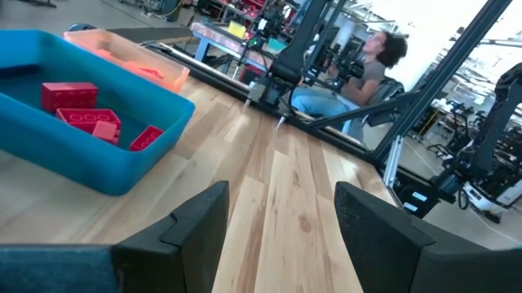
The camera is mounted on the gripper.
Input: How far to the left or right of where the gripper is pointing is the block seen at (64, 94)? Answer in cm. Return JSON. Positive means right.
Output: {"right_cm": -28}
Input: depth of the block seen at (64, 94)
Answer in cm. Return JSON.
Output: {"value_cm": 35}
